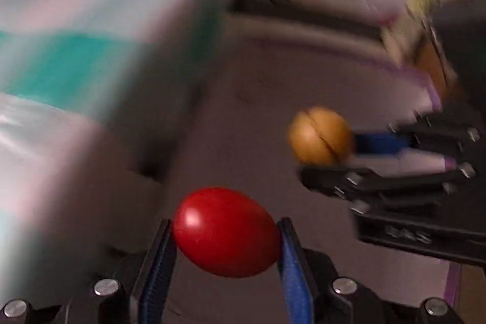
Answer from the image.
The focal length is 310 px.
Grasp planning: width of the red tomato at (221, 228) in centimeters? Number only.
4
